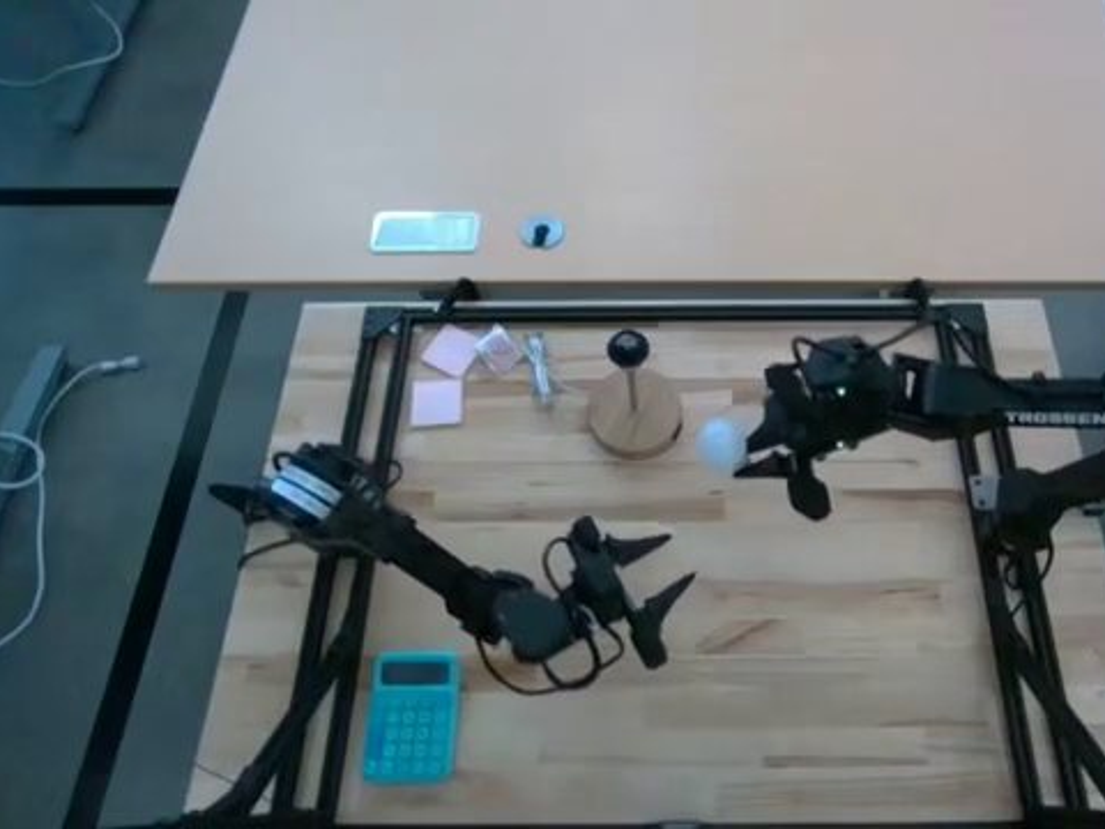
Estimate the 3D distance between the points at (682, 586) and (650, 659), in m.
0.09
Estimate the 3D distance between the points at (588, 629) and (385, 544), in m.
0.25
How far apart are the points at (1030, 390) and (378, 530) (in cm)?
64.0
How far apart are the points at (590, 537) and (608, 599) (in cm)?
9.3
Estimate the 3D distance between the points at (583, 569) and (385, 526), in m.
0.21
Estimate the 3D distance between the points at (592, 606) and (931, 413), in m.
0.40
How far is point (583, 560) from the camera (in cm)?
78.8
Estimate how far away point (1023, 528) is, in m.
0.90
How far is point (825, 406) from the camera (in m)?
0.82
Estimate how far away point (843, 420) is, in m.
0.80
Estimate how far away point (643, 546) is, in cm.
86.7
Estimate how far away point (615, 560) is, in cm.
87.7
